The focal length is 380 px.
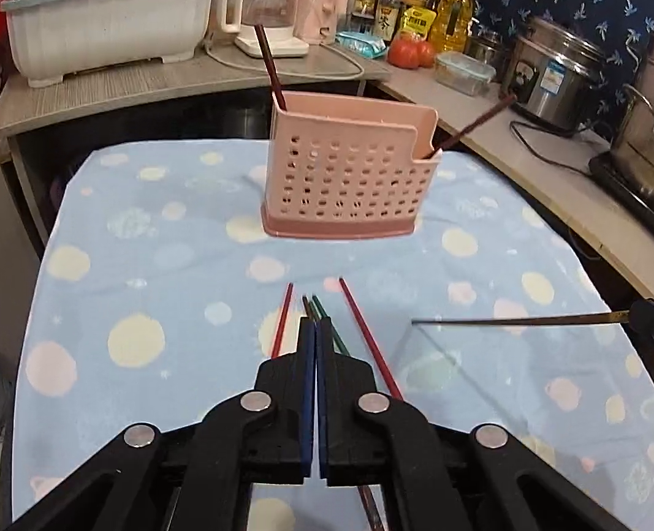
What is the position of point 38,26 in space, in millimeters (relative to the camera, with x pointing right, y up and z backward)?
(-461, 367, -375)

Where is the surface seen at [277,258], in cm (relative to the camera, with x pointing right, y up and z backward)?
(-5.1, 0.7, -38.8)

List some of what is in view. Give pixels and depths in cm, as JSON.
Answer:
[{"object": "counter", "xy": [168, 77], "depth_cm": 54.4}, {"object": "pink perforated utensil holder", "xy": [349, 175], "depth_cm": 37.2}]

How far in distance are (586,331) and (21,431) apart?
1.913 feet

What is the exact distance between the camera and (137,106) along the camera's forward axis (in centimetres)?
55.1

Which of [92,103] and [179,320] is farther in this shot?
[92,103]

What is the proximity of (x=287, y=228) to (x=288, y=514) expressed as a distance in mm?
287

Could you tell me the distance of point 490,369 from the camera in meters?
0.334

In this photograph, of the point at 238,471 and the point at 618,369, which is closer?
the point at 238,471

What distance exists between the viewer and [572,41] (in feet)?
2.024

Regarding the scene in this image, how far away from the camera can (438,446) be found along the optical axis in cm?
6.5

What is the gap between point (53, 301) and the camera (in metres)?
0.280

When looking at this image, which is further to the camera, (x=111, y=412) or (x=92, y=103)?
(x=92, y=103)

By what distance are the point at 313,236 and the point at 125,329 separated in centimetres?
22.3

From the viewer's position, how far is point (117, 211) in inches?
15.34

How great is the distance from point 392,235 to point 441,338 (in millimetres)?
149

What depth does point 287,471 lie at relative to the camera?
0.067 meters

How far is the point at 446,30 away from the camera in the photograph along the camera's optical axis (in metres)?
0.877
